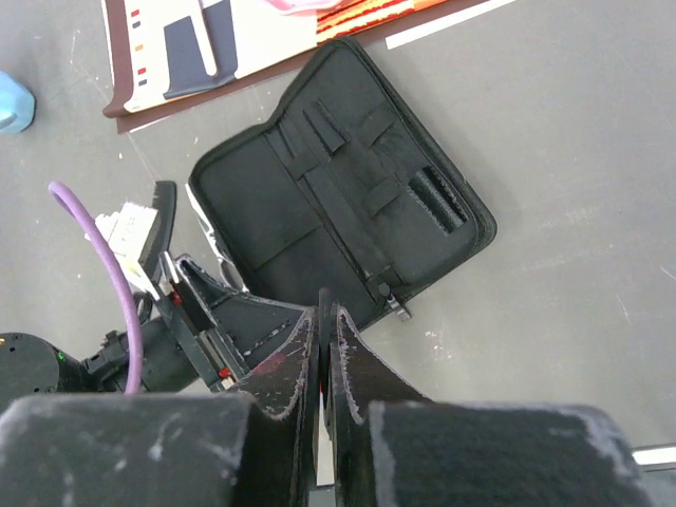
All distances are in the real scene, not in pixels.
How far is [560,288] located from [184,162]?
38.9 centimetres

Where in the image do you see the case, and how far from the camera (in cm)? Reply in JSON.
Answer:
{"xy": [265, 211], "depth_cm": 40.6}

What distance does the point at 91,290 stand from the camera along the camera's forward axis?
1.667 feet

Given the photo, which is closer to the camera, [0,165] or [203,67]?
[203,67]

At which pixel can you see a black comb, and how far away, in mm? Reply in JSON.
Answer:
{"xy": [438, 200], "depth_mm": 340}

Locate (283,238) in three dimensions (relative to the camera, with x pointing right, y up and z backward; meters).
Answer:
(-0.052, 0.018, -0.396)

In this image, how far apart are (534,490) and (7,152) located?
0.735 metres

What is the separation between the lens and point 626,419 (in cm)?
30.2

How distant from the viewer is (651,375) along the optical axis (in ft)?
0.972

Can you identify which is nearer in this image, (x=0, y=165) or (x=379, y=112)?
(x=379, y=112)

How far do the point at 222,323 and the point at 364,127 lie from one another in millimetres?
209

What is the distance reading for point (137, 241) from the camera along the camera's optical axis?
0.296 metres

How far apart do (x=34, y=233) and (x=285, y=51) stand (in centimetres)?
42.2

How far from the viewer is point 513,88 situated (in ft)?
1.081

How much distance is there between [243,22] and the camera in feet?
1.384

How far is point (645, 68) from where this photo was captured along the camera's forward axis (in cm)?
29.7

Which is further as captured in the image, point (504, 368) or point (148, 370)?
point (504, 368)

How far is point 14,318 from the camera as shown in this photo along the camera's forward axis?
565 millimetres

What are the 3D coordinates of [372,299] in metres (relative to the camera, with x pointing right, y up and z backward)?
(0.030, -0.037, -0.362)
